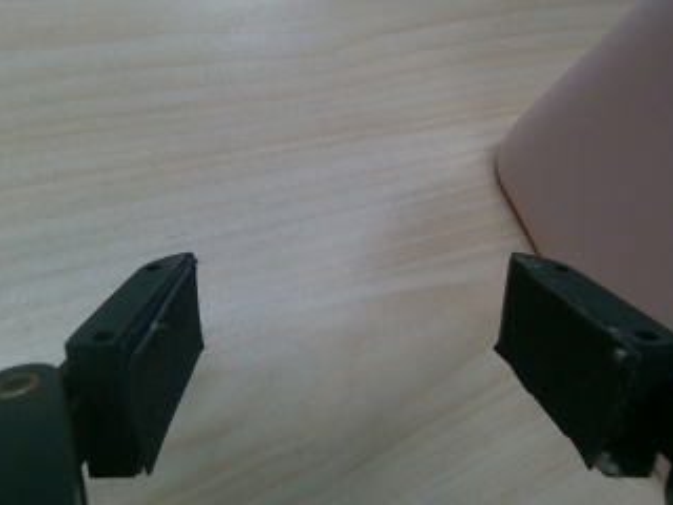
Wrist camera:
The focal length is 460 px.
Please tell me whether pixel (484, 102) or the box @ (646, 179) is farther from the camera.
pixel (484, 102)
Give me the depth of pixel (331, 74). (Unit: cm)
approximately 17.9 cm
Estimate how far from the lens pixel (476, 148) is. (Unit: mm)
approximately 187 mm
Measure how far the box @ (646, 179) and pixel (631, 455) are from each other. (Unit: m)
approximately 0.087 m
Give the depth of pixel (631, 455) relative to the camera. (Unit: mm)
approximately 73 mm
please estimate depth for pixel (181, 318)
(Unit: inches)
approximately 3.5 in
